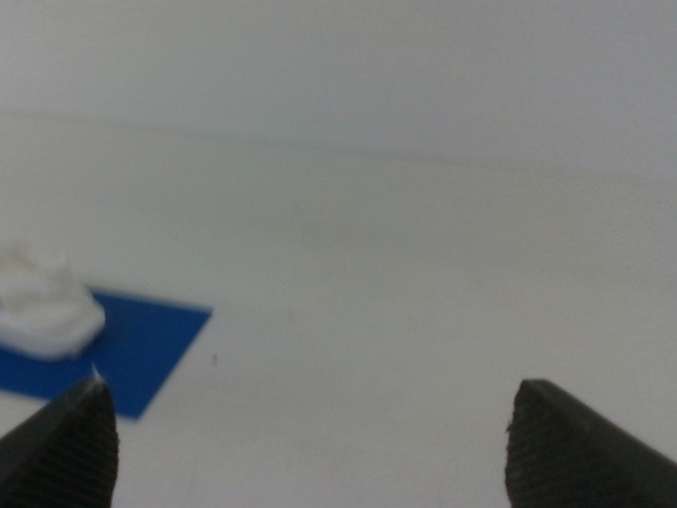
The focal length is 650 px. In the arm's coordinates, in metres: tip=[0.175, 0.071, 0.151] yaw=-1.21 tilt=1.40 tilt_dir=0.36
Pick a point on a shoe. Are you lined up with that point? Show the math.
Shoe: at (7, 297)
Spot straight below the gripper: below the image
Error right in the image ≈ -0.159 m
Error up in the image ≈ 0.220 m
Image right, in the arm's axes = (cos(yaw), sin(yaw)) = (cos(-1.21), sin(-1.21)) = (0.353, -0.936)
Image up, in the arm's axes = (-sin(yaw), cos(yaw)) = (0.936, 0.353)
Move = error right × image right + error up × image up = -0.159 × (0.353, -0.936) + 0.220 × (0.936, 0.353) = (0.150, 0.226) m
Target = tip + move = (0.175, 0.071) + (0.150, 0.226) = (0.325, 0.297) m
Length of the move = √(0.150² + 0.226²) = 0.271 m
Lined up (within 0.02 m)? 0.271 ≥ 0.02, so no
